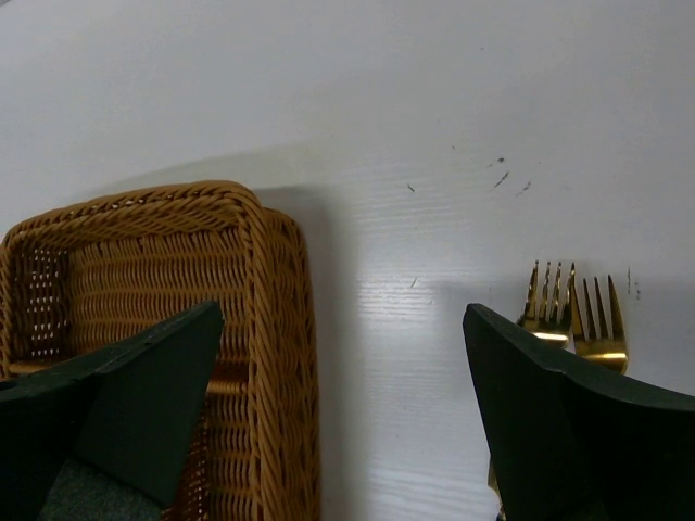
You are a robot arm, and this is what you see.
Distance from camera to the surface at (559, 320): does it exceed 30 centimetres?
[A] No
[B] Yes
A

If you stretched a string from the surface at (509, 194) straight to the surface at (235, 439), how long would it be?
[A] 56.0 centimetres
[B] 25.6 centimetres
B

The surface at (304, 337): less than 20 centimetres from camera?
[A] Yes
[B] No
B

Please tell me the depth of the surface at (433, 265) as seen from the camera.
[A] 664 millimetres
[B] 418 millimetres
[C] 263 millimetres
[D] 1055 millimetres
C

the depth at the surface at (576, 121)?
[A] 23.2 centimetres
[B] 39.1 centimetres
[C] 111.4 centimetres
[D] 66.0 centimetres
A

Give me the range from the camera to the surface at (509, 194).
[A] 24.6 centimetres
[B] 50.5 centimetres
A

